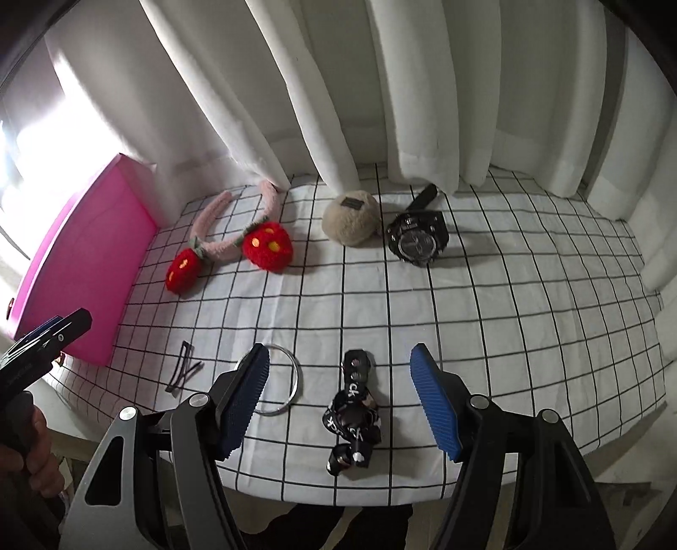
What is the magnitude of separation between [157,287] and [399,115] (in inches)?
16.50

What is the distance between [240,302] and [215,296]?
43 millimetres

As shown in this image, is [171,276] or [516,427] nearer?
[516,427]

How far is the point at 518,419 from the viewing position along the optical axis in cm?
6.5

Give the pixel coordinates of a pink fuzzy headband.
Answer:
[229,237]

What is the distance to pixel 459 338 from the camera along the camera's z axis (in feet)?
0.753

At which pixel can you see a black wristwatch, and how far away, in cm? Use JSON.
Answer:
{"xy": [417, 239], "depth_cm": 25.3}

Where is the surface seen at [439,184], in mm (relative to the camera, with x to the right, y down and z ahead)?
(133, -137, 306)

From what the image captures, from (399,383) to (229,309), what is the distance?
21.0cm

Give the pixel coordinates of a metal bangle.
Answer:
(282, 383)

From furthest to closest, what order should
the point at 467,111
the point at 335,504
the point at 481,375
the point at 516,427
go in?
the point at 467,111 → the point at 481,375 → the point at 335,504 → the point at 516,427

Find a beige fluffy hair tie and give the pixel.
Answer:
[351, 217]

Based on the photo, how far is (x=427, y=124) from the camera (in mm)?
232

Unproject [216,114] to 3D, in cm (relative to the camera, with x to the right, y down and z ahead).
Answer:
(-16.2, -22.9, 25.9)

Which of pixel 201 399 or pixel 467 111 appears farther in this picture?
pixel 467 111

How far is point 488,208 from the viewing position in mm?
303

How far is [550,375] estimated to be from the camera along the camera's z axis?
7.34 inches

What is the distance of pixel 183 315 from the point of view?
1.000 feet

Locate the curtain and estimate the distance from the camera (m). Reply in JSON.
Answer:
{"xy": [339, 93], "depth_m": 0.294}

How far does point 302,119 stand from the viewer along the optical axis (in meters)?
0.252

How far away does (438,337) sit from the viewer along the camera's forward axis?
235 mm

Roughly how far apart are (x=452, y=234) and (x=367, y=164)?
0.194 metres
